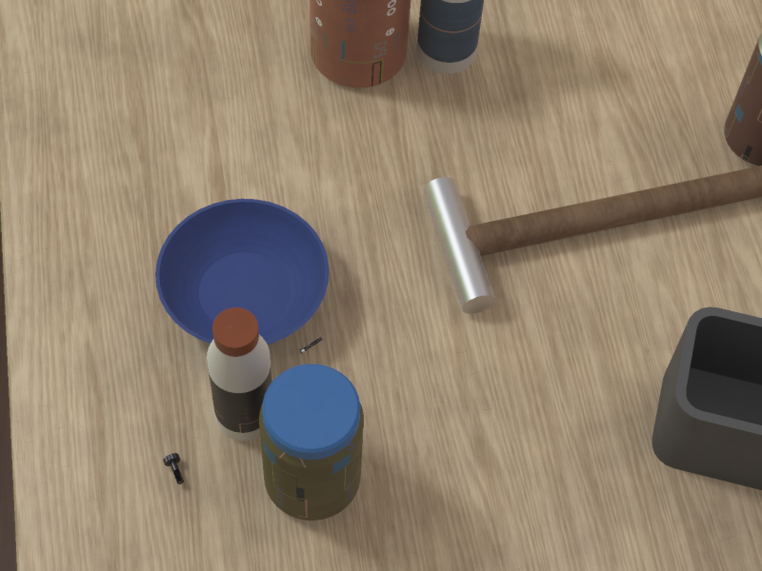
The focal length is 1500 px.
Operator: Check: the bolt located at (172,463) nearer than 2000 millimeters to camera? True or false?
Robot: true
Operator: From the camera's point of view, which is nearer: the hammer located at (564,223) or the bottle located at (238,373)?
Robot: the bottle
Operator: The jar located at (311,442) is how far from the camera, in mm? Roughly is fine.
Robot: 960 millimeters
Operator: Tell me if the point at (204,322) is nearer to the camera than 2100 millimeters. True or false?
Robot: true
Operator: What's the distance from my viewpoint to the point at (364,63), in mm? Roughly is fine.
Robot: 1217 millimeters
